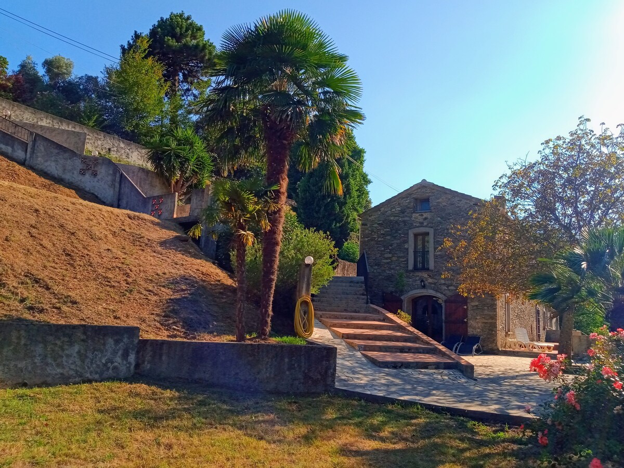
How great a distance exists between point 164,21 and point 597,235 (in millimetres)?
31091

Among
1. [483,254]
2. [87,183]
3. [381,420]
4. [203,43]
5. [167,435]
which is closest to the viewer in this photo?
[167,435]

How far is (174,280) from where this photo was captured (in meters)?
11.2

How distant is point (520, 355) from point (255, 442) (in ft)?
46.9

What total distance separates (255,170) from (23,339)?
786 inches

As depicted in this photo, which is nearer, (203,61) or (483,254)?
(483,254)

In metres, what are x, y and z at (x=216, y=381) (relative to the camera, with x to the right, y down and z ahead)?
(-1.38, 2.15, 7.10)

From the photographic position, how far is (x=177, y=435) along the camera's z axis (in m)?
5.07

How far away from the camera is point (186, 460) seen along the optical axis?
4.50m

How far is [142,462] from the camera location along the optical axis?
442 cm

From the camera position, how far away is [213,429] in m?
5.37

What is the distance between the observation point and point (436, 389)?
8.09 meters

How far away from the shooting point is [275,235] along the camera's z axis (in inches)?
364

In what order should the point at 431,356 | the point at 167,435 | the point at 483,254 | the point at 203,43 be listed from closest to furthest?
the point at 167,435, the point at 431,356, the point at 483,254, the point at 203,43

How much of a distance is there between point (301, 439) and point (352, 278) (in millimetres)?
13439

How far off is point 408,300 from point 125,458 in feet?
52.5

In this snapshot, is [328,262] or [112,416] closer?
[112,416]

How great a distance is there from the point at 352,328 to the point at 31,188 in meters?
9.39

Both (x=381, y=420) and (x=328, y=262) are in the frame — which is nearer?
(x=381, y=420)

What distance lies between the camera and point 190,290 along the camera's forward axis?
11.1 meters

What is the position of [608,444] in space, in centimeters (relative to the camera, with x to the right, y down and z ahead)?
(240, 170, 396)

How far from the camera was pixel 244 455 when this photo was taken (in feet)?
15.5

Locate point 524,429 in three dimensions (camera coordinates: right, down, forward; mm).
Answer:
(2335, 2147, 5367)
